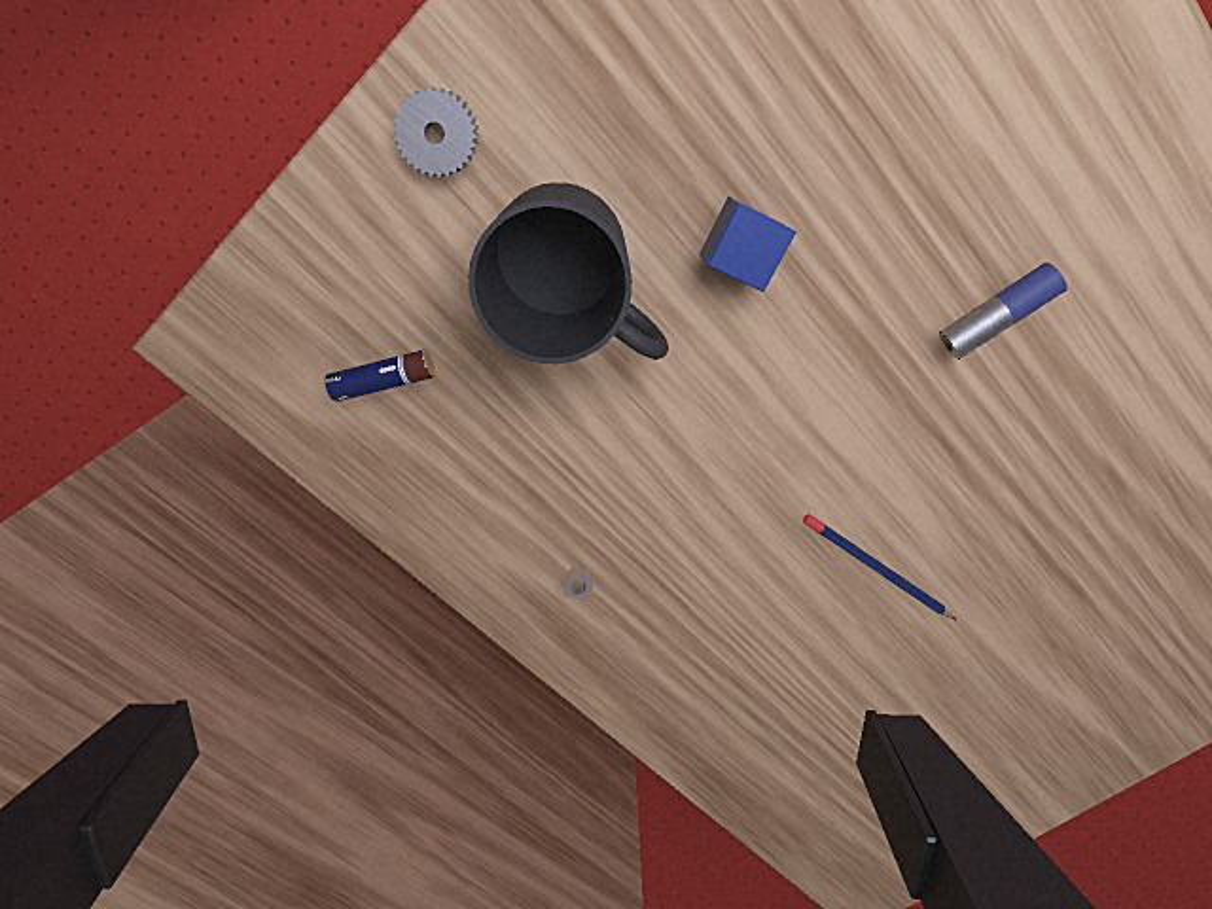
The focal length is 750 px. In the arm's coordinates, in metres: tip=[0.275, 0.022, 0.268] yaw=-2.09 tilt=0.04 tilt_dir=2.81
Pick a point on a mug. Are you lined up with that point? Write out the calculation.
Mug: pixel (557, 279)
Spot straight below the gripper: (580, 274)
Error right in the picture ≈ -0.013 m
Error up in the picture ≈ -0.003 m
Picture right, in the arm's axes = (cos(yaw), sin(yaw)) = (cos(-2.09), sin(-2.09)) = (-0.496, -0.868)
Picture up, in the arm's axes = (-sin(yaw), cos(yaw)) = (0.868, -0.496)
Move = error right × picture right + error up × picture up = -0.013 × (-0.496, -0.868) + (-0.003) × (0.868, -0.496) = (0.004, 0.013) m
New position = tip + move = (0.275, 0.022) + (0.004, 0.013) = (0.279, 0.035) m
Distance to move = √(0.004² + 0.013²) = 0.014 m
Lined up (within 0.02 m)? 0.014 < 0.02, so yes
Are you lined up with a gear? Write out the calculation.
Gear: pixel (421, 141)
Spot straight below the gripper: (580, 274)
Error right in the picture ≈ -0.087 m
Error up in the picture ≈ 0.072 m
Picture right, in the arm's axes = (cos(yaw), sin(yaw)) = (cos(-2.09), sin(-2.09)) = (-0.496, -0.868)
Picture up, in the arm's axes = (-sin(yaw), cos(yaw)) = (0.868, -0.496)
Move = error right × picture right + error up × picture up = -0.087 × (-0.496, -0.868) + 0.072 × (0.868, -0.496) = (0.106, 0.040) m
New position = tip + move = (0.275, 0.022) + (0.106, 0.040) = (0.381, 0.062) m
Distance to move = √(0.106² + 0.040²) = 0.113 m
Lined up (within 0.02 m)? 0.113 ≥ 0.02, so no
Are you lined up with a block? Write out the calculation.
Block: pixel (747, 245)
Spot straight below the gripper: (580, 274)
Error right in the picture ≈ 0.092 m
Error up in the picture ≈ 0.024 m
Picture right, in the arm's axes = (cos(yaw), sin(yaw)) = (cos(-2.09), sin(-2.09)) = (-0.496, -0.868)
Picture up, in the arm's axes = (-sin(yaw), cos(yaw)) = (0.868, -0.496)
Move = error right × picture right + error up × picture up = 0.092 × (-0.496, -0.868) + 0.024 × (0.868, -0.496) = (-0.025, -0.092) m
New position = tip + move = (0.275, 0.022) + (-0.025, -0.092) = (0.250, -0.070) m
Distance to move = √((-0.025)² + (-0.092)²) = 0.095 m
Lined up (within 0.02 m)? 0.095 ≥ 0.02, so no
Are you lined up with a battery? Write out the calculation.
Battery: pixel (379, 375)
Spot straight below the gripper: (580, 274)
Error right in the picture ≈ -0.122 m
Error up in the picture ≈ -0.061 m
Picture right, in the arm's axes = (cos(yaw), sin(yaw)) = (cos(-2.09), sin(-2.09)) = (-0.496, -0.868)
Picture up, in the arm's axes = (-sin(yaw), cos(yaw)) = (0.868, -0.496)
Move = error right × picture right + error up × picture up = -0.122 × (-0.496, -0.868) + (-0.061) × (0.868, -0.496) = (0.008, 0.136) m
New position = tip + move = (0.275, 0.022) + (0.008, 0.136) = (0.283, 0.158) m
Distance to move = √(0.008² + 0.136²) = 0.136 m
Lined up (within 0.02 m)? 0.136 ≥ 0.02, so no
